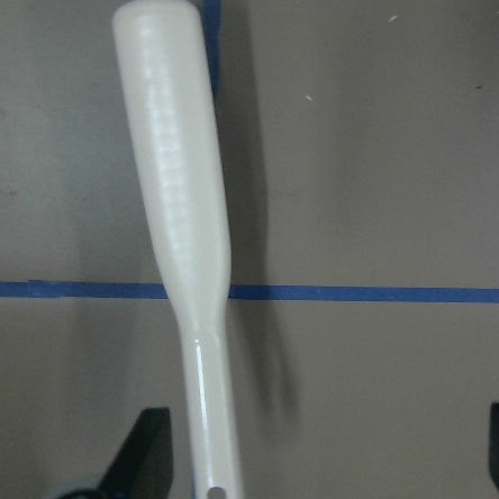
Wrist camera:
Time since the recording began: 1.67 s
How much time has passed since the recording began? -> 1.67 seconds have passed since the recording began.
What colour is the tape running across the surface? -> Blue
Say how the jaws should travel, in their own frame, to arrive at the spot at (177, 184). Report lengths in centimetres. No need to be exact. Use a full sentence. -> To land the fingertips on the spot at (177, 184), translate the gripper 6 centimeters left, 7 centimeters up and 9 centimeters forward.
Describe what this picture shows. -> A long, shiny white utensil-like object with a wide end and a narrow handle lies on a grey surface marked with blue tape, with dark gripper parts at the lower edges.
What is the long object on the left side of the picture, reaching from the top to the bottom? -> A smooth white utensil-like object
